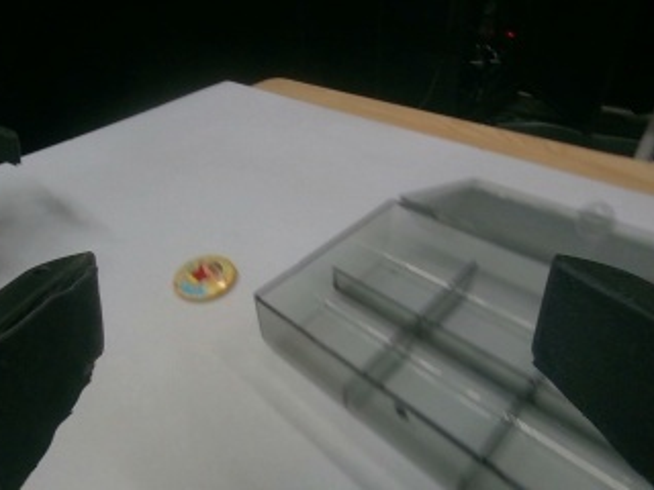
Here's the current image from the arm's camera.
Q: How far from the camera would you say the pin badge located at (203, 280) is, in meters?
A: 0.307 m
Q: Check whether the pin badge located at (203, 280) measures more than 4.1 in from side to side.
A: No
